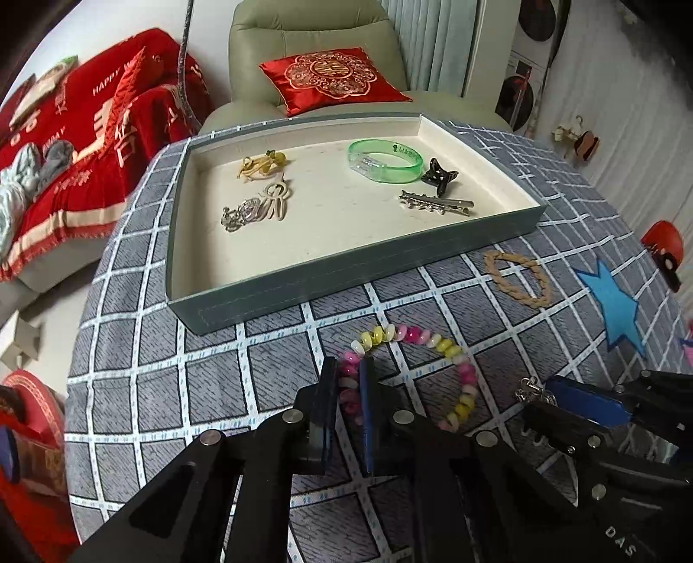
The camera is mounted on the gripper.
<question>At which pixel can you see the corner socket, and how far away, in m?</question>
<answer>I don't see a corner socket.</answer>
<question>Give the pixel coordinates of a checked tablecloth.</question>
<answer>column 217, row 381</answer>
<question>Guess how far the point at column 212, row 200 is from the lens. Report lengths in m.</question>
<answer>About 0.200 meters.</answer>
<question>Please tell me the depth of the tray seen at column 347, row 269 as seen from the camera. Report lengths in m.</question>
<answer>Approximately 0.140 meters.</answer>
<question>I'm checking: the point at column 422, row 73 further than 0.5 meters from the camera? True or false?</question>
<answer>true</answer>
